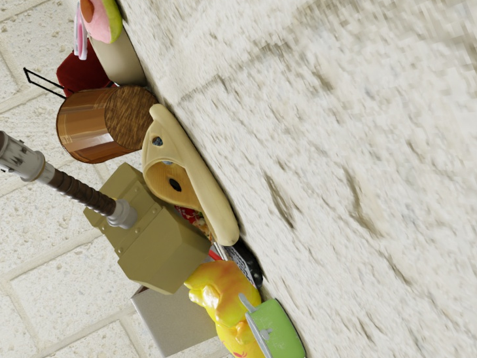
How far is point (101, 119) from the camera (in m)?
0.919
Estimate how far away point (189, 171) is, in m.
0.765
